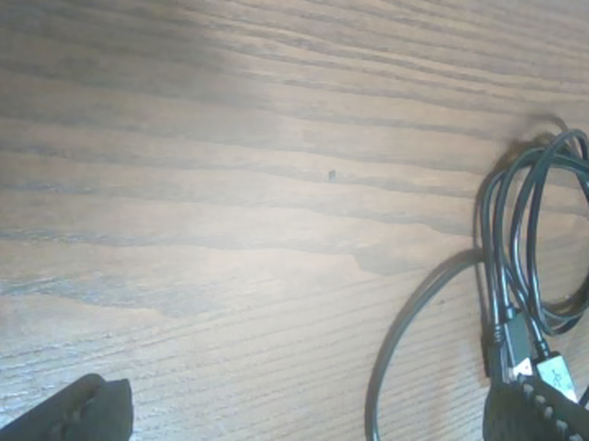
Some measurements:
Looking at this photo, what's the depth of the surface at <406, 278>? 22.6 cm.
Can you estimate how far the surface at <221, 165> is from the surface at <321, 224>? 4.6 cm.
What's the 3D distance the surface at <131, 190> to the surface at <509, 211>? 18.9 cm.
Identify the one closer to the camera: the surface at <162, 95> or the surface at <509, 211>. The surface at <162, 95>.
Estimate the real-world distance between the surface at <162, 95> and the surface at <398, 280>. 12.0 cm.
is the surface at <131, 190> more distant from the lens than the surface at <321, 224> No.
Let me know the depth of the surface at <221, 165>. 17.9 cm.
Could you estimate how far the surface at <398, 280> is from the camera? 22.3 cm.
